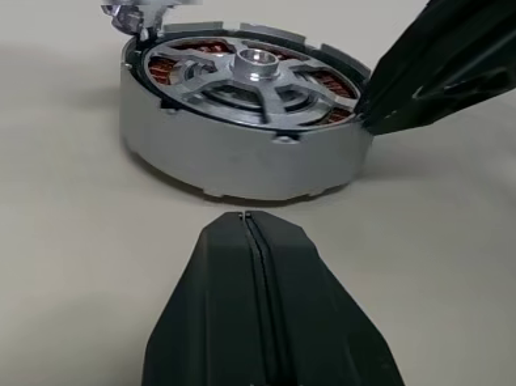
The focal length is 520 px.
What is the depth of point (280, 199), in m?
0.173
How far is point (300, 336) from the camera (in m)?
0.061
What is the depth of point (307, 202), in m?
0.188
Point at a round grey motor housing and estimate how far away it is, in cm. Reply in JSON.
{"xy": [242, 113], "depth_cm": 16.9}
